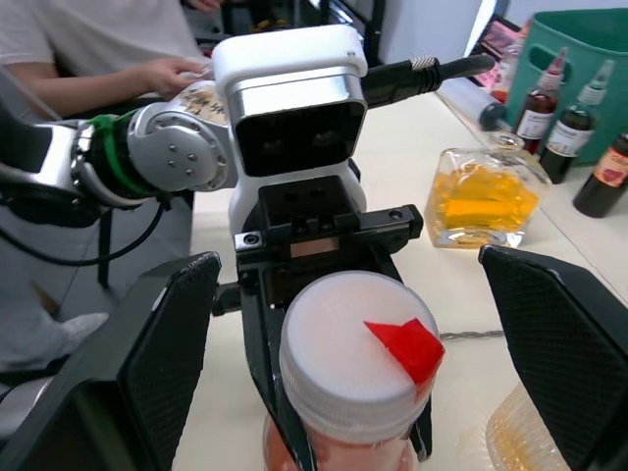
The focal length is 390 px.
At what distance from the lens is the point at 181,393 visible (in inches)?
2.93

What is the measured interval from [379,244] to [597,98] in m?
0.412

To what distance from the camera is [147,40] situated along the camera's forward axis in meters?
0.909

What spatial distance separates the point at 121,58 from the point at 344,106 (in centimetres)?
95.7

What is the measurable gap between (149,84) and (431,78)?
740 millimetres

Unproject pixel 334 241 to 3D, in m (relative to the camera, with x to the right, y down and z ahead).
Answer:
(0.008, 0.003, 0.146)

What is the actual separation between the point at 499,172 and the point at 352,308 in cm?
31.2

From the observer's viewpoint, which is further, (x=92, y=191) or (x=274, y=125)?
(x=92, y=191)

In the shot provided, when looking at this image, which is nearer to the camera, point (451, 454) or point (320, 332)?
point (320, 332)

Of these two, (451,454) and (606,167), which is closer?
(451,454)

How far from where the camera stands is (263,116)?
11.1 centimetres

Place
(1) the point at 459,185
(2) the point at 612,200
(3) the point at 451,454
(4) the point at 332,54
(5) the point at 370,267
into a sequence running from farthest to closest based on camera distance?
(2) the point at 612,200 → (1) the point at 459,185 → (3) the point at 451,454 → (5) the point at 370,267 → (4) the point at 332,54

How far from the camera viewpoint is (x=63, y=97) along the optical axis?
0.796 m

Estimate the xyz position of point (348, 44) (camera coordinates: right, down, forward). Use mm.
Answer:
(11, -57, 117)

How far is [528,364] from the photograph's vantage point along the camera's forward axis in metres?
0.082

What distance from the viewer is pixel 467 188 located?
35.7 cm

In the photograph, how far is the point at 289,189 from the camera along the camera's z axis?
15.2 cm

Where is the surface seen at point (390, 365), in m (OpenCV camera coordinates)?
(0.017, 0.029, 0.084)

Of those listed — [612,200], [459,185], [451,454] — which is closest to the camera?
[451,454]

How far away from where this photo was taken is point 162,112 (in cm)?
23.2

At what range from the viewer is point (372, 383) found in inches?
3.21

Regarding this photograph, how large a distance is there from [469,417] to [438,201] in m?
0.198

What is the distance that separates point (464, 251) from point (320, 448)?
0.332 meters
